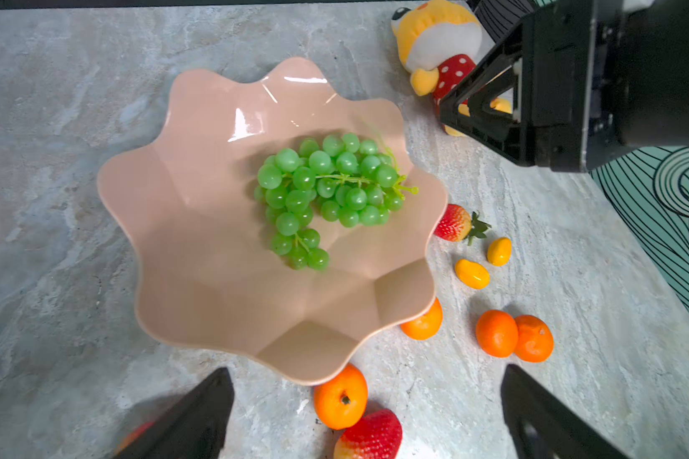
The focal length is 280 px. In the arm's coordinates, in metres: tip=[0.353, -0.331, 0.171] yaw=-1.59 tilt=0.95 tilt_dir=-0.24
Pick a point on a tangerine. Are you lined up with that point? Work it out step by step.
Tangerine: pixel (342, 395)
Going straight down, the gripper lands at: (321, 373)
Gap right in the image ≈ 0.023 m
Gap up in the image ≈ -0.015 m
Image right, in the arm's axes = (cos(yaw), sin(yaw)) = (cos(-1.59), sin(-1.59)) = (-0.019, -1.000)
Image up, in the arm's axes = (-sin(yaw), cos(yaw)) = (1.000, -0.019)
Move = gap right × image right + gap up × image up = 0.023 × (-0.019, -1.000) + (-0.015) × (1.000, -0.019) = (-0.015, -0.023) m
New position = tip + move = (0.353, -0.331) + (-0.015, -0.023) = (0.338, -0.354) m
Distance to move = √((-0.015)² + (-0.023)²) = 0.027 m
Lined up (within 0.02 m)? 0.027 ≥ 0.02, so no
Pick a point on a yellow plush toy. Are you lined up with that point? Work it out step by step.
Yellow plush toy: pixel (439, 30)
Going straight down, the gripper lands at: (321, 373)
Gap right in the image ≈ 0.121 m
Gap up in the image ≈ 0.353 m
Image right, in the arm's axes = (cos(yaw), sin(yaw)) = (cos(-1.59), sin(-1.59)) = (-0.019, -1.000)
Image up, in the arm's axes = (-sin(yaw), cos(yaw)) = (1.000, -0.019)
Move = gap right × image right + gap up × image up = 0.121 × (-0.019, -1.000) + 0.353 × (1.000, -0.019) = (0.351, -0.128) m
New position = tip + move = (0.353, -0.331) + (0.351, -0.128) = (0.704, -0.459) m
Distance to move = √(0.351² + (-0.128)²) = 0.374 m
Lined up (within 0.02 m)? 0.374 ≥ 0.02, so no
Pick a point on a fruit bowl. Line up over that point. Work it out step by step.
Fruit bowl: pixel (219, 296)
Going straight down, the gripper lands at: (321, 373)
Gap right in the image ≈ -0.071 m
Gap up in the image ≈ 0.046 m
Image right, in the arm's axes = (cos(yaw), sin(yaw)) = (cos(-1.59), sin(-1.59)) = (-0.019, -1.000)
Image up, in the arm's axes = (-sin(yaw), cos(yaw)) = (1.000, -0.019)
Move = gap right × image right + gap up × image up = -0.071 × (-0.019, -1.000) + 0.046 × (1.000, -0.019) = (0.047, 0.070) m
New position = tip + move = (0.353, -0.331) + (0.047, 0.070) = (0.400, -0.261) m
Distance to move = √(0.047² + 0.070²) = 0.084 m
Lined up to begin with (within 0.02 m)? 0.084 ≥ 0.02, so no
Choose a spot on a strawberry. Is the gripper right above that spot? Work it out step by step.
Strawberry: pixel (370, 441)
Going straight down, the gripper lands at: (321, 373)
Gap right in the image ≈ 0.046 m
Gap up in the image ≈ -0.043 m
Image right, in the arm's axes = (cos(yaw), sin(yaw)) = (cos(-1.59), sin(-1.59)) = (-0.019, -1.000)
Image up, in the arm's axes = (-sin(yaw), cos(yaw)) = (1.000, -0.019)
Move = gap right × image right + gap up × image up = 0.046 × (-0.019, -1.000) + (-0.043) × (1.000, -0.019) = (-0.044, -0.045) m
New position = tip + move = (0.353, -0.331) + (-0.044, -0.045) = (0.309, -0.376) m
Distance to move = √((-0.044)² + (-0.045)²) = 0.063 m
Lined up (within 0.02 m)? 0.063 ≥ 0.02, so no
